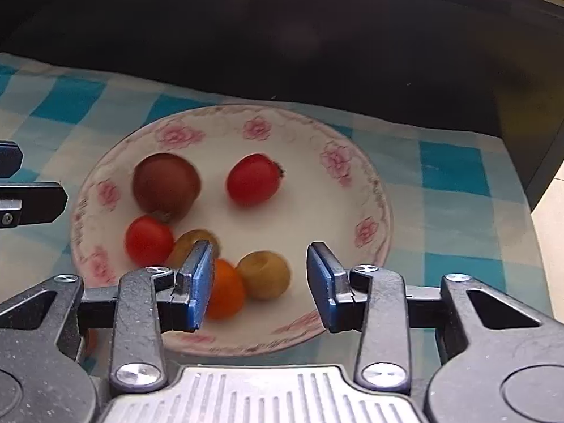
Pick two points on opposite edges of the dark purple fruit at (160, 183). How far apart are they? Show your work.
Real size ≈ 4.0 cm
Opposite edges: (134, 170), (194, 201)
Size in the image = sqrt((194 - 134)^2 + (201 - 170)^2) = 68 px
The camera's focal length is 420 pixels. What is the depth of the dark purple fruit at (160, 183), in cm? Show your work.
Depth = focal length * real size / size in the image = 420 * 4.0 / 68 = 24.7 cm
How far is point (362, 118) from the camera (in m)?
0.343
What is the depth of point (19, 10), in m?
0.352
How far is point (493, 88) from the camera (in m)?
0.297
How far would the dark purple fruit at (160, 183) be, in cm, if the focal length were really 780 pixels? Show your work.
Depth = focal length * real size / size in the image = 780 * 4.0 / 68 = 45.9 cm
